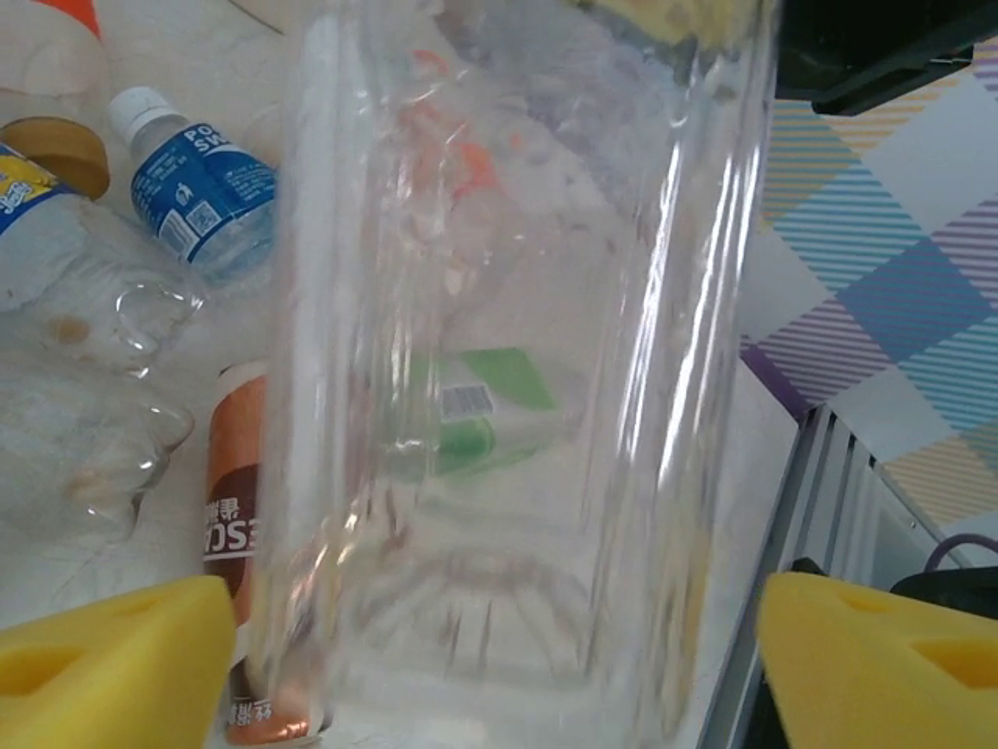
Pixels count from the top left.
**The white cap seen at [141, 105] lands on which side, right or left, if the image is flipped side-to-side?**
right

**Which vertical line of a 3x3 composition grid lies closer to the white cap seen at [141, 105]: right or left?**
left

